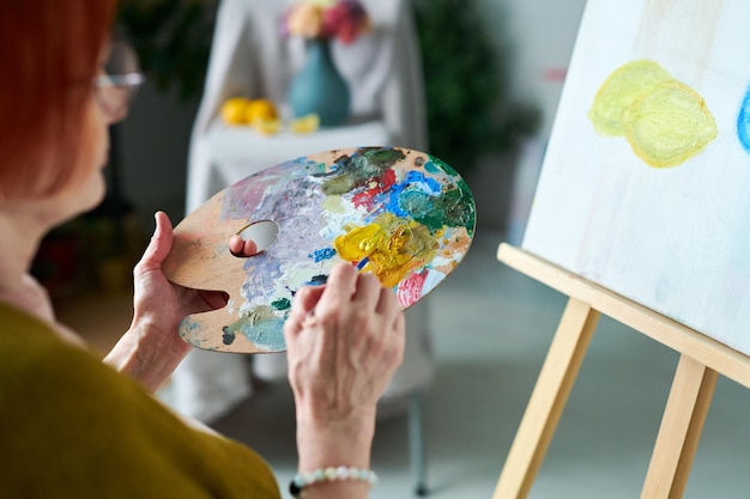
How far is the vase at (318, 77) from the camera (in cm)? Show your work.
Edges: (320, 38), (320, 126)
True span: about 22.4 cm
Span in the image = 126 - 38 = 88 px
Focal length: about 850 px
Depth = focal length * true span / span in the image = 850 * 22.4 / 88 = 216.4 cm
